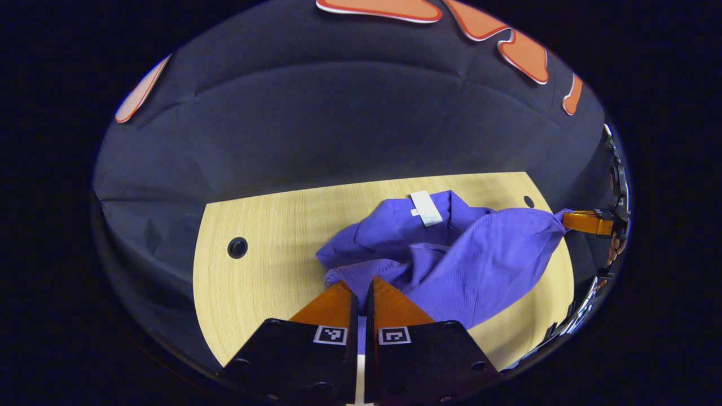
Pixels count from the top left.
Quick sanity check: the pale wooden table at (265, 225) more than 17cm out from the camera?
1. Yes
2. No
1.
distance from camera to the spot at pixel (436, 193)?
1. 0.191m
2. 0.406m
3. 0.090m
2.
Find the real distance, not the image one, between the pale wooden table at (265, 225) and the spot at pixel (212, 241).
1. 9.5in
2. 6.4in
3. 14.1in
2.
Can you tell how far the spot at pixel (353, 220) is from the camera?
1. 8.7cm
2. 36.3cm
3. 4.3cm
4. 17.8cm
2.
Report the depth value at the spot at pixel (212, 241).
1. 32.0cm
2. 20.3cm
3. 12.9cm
1.
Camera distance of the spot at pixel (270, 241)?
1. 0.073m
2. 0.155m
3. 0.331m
3.
